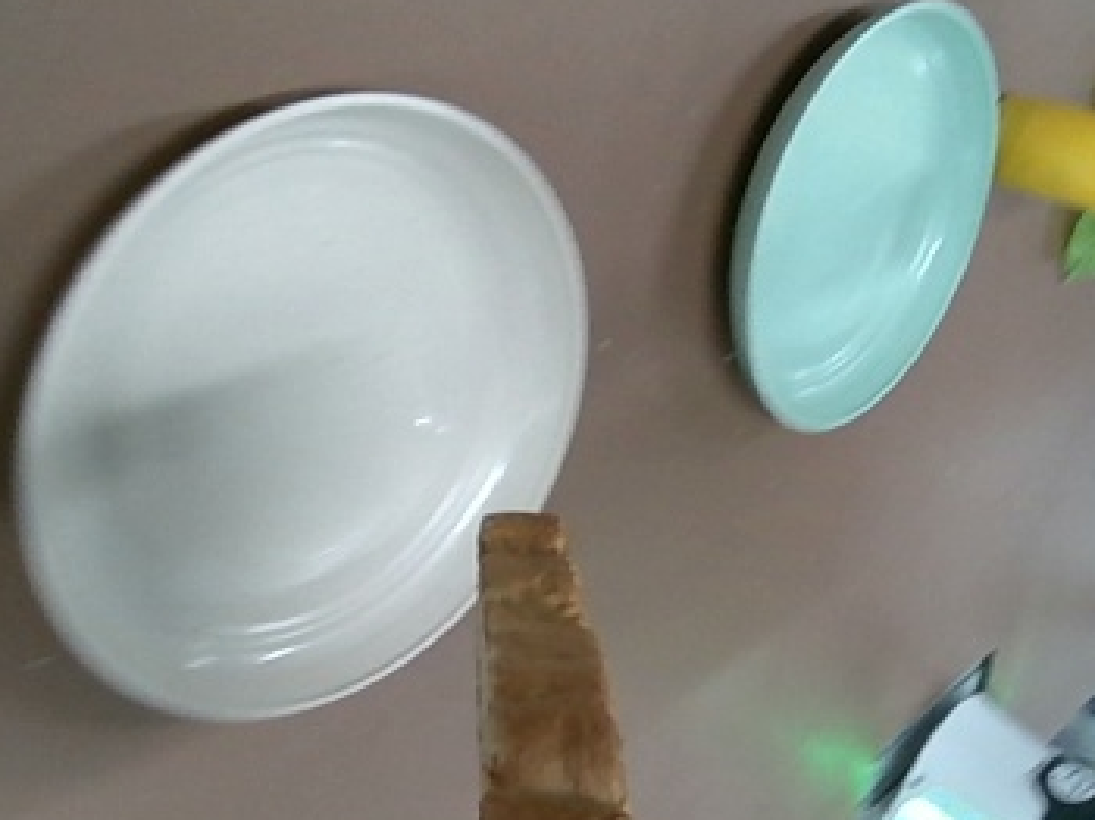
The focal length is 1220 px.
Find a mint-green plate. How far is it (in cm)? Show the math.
Location: (865, 198)
Edges: (791, 423), (932, 1)
Span in pixels = √((932 − 791)² + (423 − 1)²) = 445 px
Actual span ≈ 19.6 cm
Depth = focal length × actual span ÷ span in pixels = 1220 × 19.6 ÷ 445 = 53.7 cm
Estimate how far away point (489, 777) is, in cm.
13.9
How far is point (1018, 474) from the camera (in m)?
0.925
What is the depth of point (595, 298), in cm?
47.2
